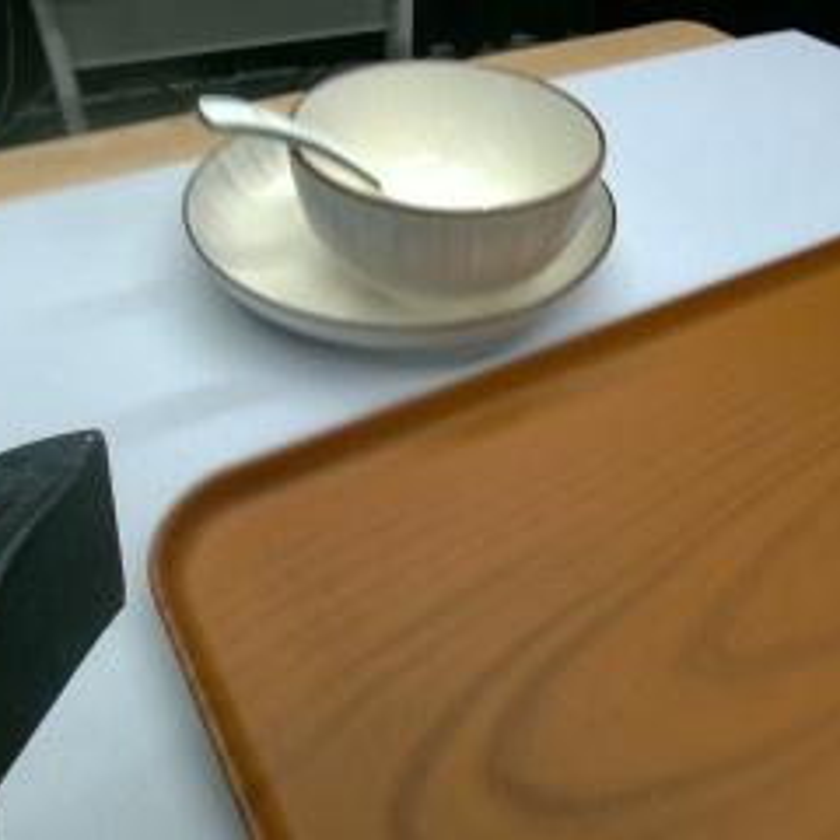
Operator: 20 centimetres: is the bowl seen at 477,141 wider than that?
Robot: no
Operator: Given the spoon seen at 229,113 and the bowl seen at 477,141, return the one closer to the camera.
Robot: the spoon
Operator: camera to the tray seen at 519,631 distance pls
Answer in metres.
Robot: 0.215 metres
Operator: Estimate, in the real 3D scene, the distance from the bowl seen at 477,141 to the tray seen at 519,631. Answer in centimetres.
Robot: 20.1 centimetres
